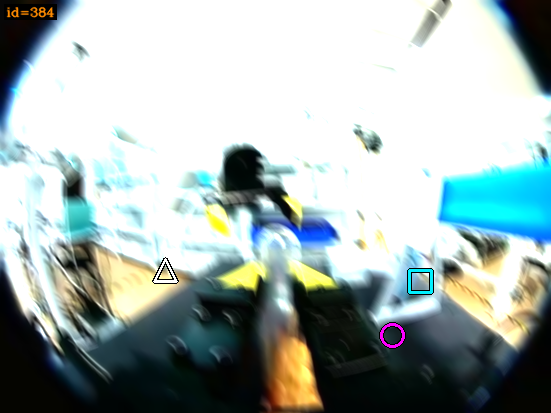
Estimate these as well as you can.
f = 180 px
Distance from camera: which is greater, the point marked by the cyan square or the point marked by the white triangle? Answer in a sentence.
I think the point marked by the white triangle.
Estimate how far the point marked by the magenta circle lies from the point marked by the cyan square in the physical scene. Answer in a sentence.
I'd say 0.25 metres.
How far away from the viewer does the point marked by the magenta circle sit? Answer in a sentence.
The point marked by the magenta circle sits about 0.20 metres away.
